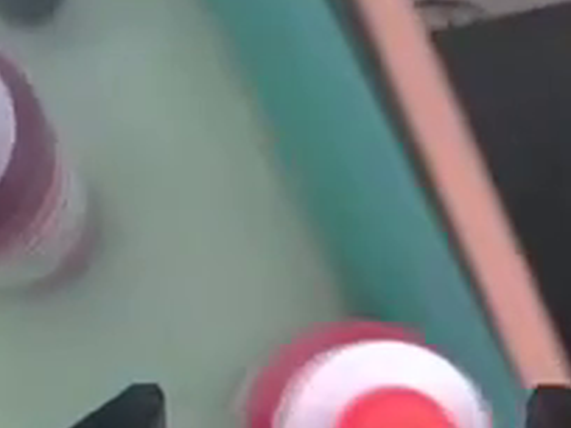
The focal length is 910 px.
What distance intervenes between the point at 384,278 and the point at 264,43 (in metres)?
0.062

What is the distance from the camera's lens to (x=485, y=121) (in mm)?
589

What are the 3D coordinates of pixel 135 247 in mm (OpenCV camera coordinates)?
(-35, 8, 210)

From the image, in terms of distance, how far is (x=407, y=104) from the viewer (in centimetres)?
21.6

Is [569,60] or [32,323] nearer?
[32,323]

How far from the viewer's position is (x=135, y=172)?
0.213m

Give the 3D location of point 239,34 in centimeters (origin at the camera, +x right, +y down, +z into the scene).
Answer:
(-1.1, -4.2, 21.9)

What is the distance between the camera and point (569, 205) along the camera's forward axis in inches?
23.17

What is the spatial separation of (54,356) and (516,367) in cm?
10.5

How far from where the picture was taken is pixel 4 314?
20.5cm

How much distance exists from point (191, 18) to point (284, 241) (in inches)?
2.29

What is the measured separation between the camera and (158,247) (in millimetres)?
211

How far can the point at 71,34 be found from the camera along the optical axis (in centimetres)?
21.8

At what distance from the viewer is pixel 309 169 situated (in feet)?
0.694

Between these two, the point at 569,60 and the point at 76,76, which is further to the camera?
the point at 569,60

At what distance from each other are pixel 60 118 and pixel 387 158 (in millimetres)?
78

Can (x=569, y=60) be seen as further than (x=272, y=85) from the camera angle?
Yes

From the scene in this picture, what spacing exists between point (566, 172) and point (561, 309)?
88 mm

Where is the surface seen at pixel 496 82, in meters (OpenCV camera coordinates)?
(0.134, -0.083, 0.595)

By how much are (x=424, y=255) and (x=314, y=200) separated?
34mm

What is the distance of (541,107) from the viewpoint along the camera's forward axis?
59.6cm
